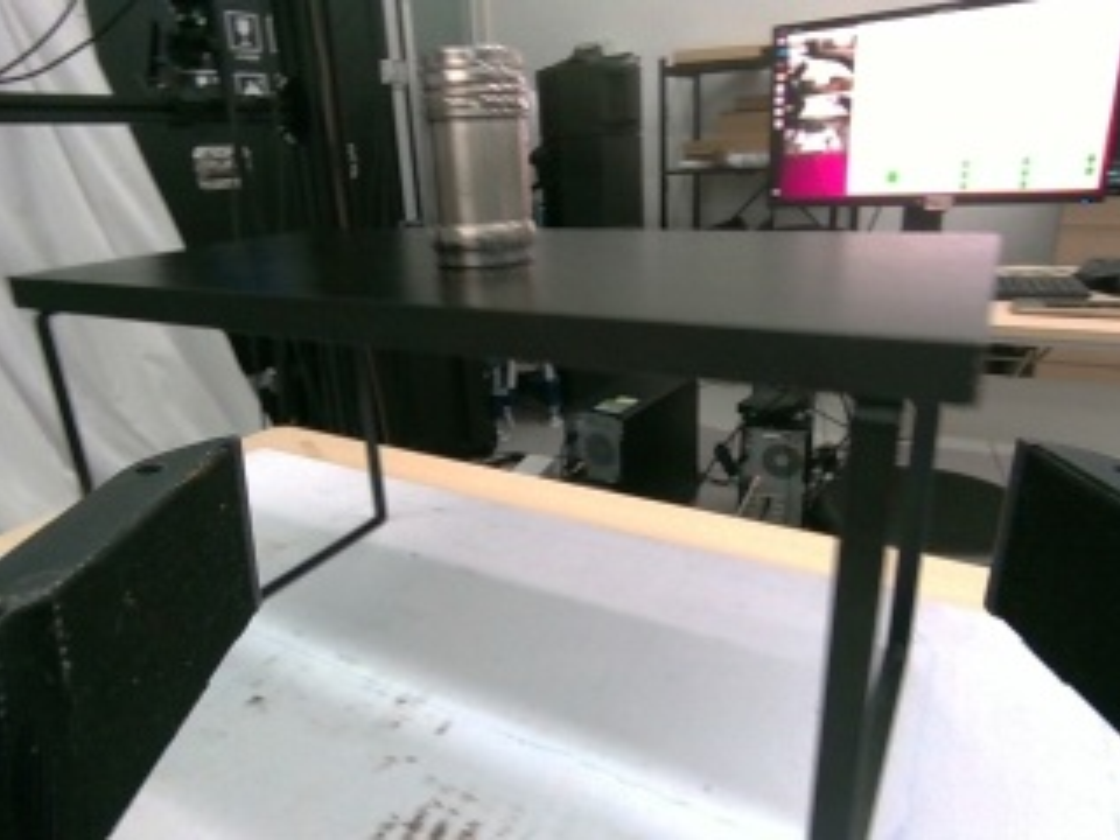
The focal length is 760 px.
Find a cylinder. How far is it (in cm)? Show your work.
Position in the image: (474, 75)
Opposite edges: (435, 158), (526, 153)
Apparent size = √((526 - 435)² + (158 - 153)²) = 91 px
Physical size ≈ 3.4 cm
Depth = focal length × physical size / apparent size = 760 × 3.4 / 91 = 28.4 cm
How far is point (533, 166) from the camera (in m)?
2.624
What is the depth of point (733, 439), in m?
1.785
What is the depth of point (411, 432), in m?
2.194
